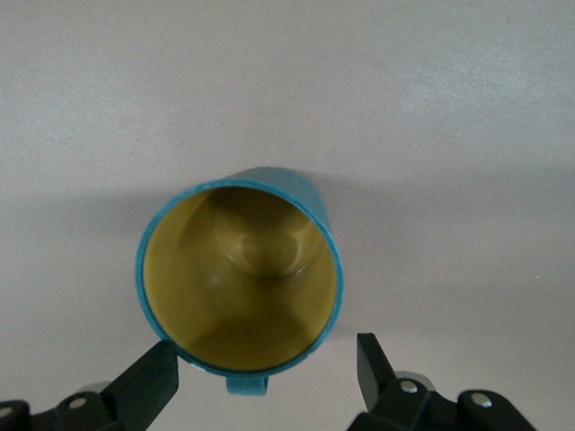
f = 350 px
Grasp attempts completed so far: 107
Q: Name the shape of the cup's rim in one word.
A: Round
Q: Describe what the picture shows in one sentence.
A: A blue cup with a yellow interior sits on a plain pale grey surface, with two black gripper fingers reaching in from the bottom edge.
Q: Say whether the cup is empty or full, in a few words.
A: It looks empty.
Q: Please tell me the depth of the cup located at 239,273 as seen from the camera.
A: About 20.7 cm.
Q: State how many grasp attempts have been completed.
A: 107 grasp attempts have been completed so far.
